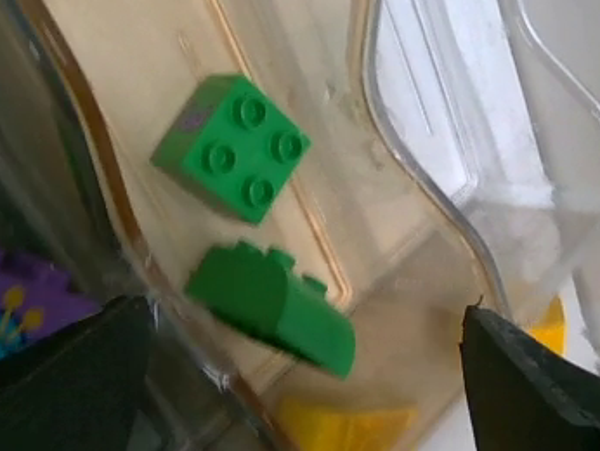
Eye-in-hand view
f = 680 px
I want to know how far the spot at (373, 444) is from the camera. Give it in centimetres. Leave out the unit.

19.1

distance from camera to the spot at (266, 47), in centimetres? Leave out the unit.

21.7

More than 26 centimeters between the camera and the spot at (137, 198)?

nope

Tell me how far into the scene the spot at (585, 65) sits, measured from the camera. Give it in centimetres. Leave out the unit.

27.8

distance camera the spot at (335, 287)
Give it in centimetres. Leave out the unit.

24.8

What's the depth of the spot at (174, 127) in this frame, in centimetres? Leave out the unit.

20.0

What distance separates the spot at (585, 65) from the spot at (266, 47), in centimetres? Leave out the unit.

14.3

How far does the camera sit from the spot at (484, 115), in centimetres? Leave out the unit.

28.9

